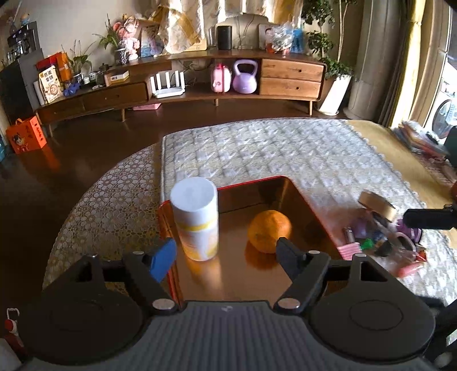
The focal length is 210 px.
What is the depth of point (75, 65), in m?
1.304
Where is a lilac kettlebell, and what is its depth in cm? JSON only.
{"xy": [245, 77], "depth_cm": 138.9}
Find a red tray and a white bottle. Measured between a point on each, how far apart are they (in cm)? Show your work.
Red tray: at (299, 200), depth ≈ 26.8 cm
White bottle: at (196, 217), depth ≈ 18.7 cm
Difference across the image ≈ 12.3 cm
Depth difference = 26.8 - 18.7 = 8.1 cm
Total distance = sqrt(difference across the image^2 + depth difference^2) = sqrt(12.3^2 + 8.1^2) = 14.7 cm
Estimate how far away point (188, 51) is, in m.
1.403
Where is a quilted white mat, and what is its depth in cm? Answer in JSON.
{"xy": [256, 148], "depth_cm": 43.7}
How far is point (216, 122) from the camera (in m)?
1.502
